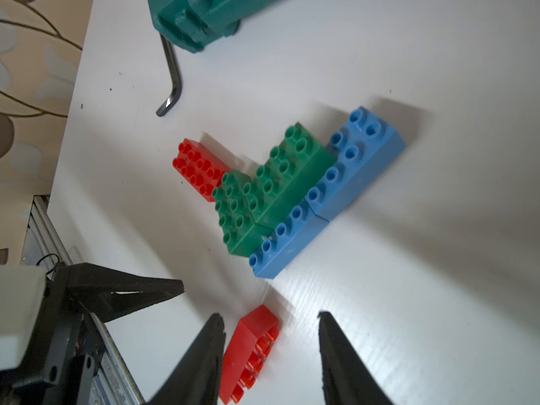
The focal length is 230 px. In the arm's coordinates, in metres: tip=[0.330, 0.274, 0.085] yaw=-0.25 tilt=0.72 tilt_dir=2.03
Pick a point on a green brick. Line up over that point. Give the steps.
Green brick: pixel (299, 162)
Going straight down, the gripper lands at: (321, 280)
Offset right in the image ≈ -0.001 m
Offset up in the image ≈ 0.073 m
Image right, in the arm's axes = (cos(yaw), sin(yaw)) = (cos(-0.25), sin(-0.25)) = (0.969, -0.247)
Image up, in the arm's axes = (-sin(yaw), cos(yaw)) = (0.247, 0.969)
Move = offset right * image right + offset up * image up = -0.001 * (0.969, -0.247) + 0.073 * (0.247, 0.969) = (0.017, 0.071) m
Goal = tip + move = (0.330, 0.274) + (0.017, 0.071) = (0.347, 0.345) m
Length of the move = sqrt(0.017^2 + 0.071^2) = 0.073 m
Lined up before the move (within 0.02 m)? 0.073 >= 0.02, so no
